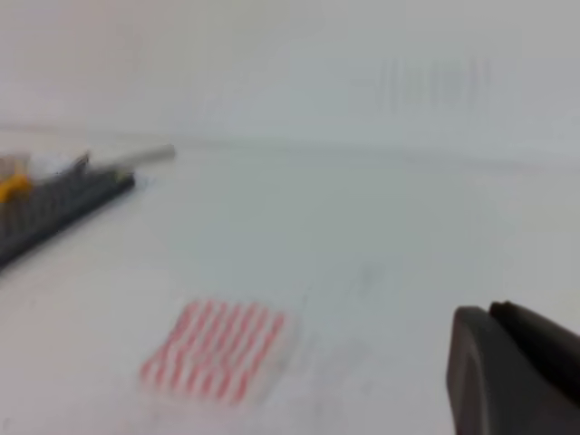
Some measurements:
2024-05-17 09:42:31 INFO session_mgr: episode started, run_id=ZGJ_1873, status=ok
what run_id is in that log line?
ZGJ_1873

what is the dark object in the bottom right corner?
It's most likely part of the gripper, seen as dark rounded fingers.

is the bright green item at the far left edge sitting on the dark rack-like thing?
The bright item at the far left edge is yellow-orange, not green, and it appears to be in or on the dark thing.

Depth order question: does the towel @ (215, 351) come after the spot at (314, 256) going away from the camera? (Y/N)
N.

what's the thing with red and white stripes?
It looks like a small folded striped cloth or towel, though it's blurry.

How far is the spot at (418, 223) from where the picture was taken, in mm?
About 631 millimeters.

